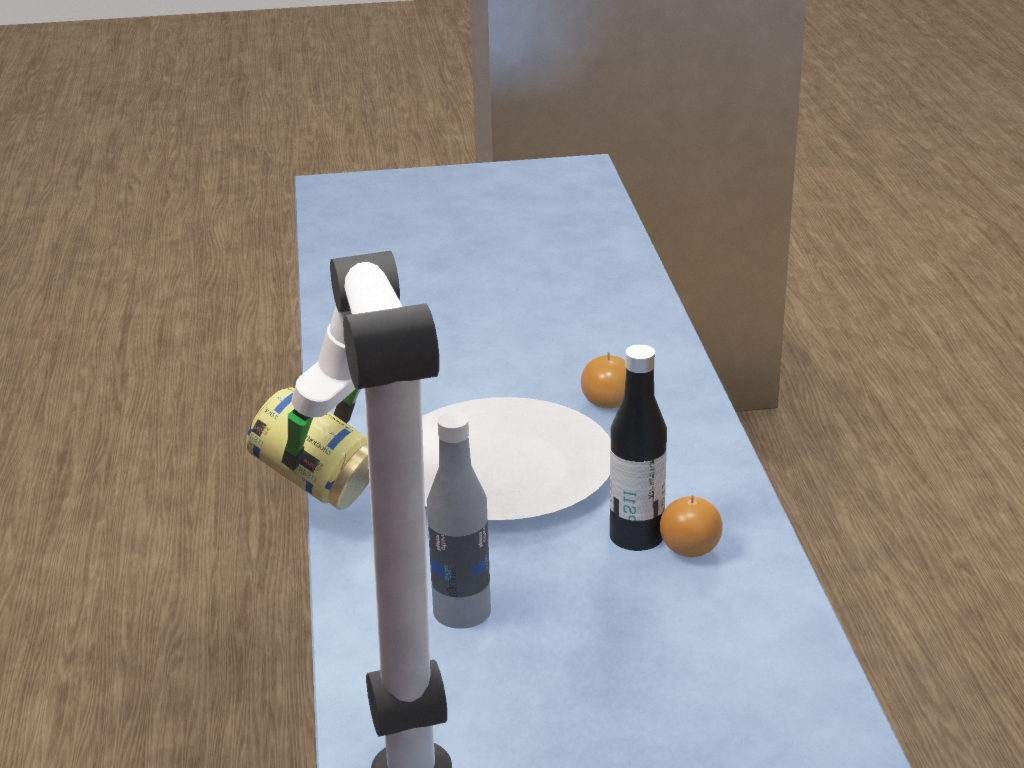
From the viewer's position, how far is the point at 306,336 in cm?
219.5

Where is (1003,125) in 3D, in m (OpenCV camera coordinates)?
(1.446, -0.761, 4.727)

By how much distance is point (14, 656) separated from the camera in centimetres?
271.4

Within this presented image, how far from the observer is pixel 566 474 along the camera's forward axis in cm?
187.5

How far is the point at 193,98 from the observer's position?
5.087 meters

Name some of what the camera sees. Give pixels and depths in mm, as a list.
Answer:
- bottle [458,531]: 1579 mm

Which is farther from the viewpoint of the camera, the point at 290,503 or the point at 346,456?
the point at 290,503

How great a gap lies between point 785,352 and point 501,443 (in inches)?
68.89

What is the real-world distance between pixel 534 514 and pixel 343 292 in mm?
364

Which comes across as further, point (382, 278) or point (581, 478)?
point (581, 478)

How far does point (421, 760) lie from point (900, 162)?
344.9cm

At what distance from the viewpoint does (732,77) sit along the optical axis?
2980mm

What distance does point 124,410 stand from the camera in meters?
3.414

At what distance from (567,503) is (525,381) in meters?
0.314

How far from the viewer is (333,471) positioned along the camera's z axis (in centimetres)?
171.7

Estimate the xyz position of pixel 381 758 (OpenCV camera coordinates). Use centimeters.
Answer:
(-11.6, 33.3, 142.8)

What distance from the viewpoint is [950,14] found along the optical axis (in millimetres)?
5662

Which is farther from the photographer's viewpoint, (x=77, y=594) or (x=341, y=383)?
(x=77, y=594)
